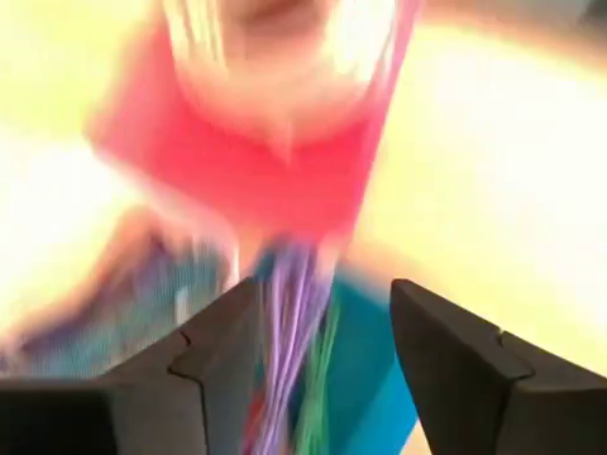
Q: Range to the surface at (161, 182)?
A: 31.4 centimeters
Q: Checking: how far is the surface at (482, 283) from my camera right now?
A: 30.4 centimeters
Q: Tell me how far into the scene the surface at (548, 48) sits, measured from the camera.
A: 33.7 centimeters
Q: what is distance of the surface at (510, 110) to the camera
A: 32.8 centimeters
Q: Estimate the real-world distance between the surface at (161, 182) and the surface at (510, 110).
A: 28.1 centimeters
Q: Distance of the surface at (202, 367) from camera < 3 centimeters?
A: no
